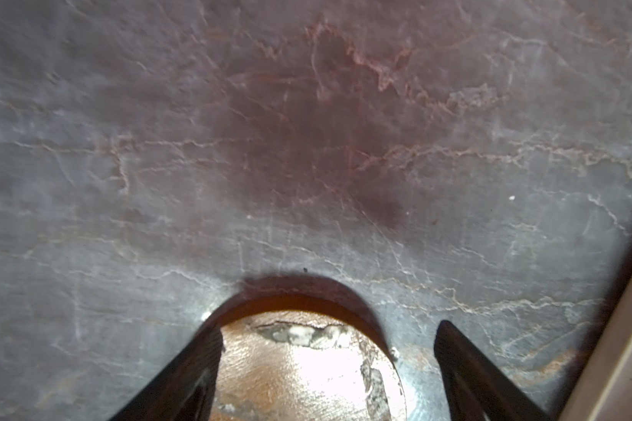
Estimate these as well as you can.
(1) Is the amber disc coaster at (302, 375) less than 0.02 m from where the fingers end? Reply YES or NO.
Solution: NO
